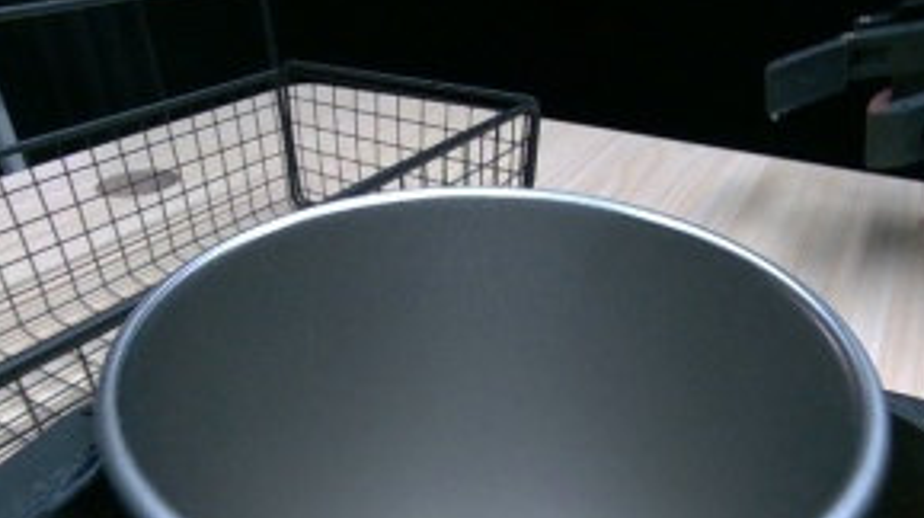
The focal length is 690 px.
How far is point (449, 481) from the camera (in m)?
0.132
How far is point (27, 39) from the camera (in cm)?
203.9
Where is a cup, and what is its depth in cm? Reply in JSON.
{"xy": [493, 417], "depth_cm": 12.7}
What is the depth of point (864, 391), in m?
0.065
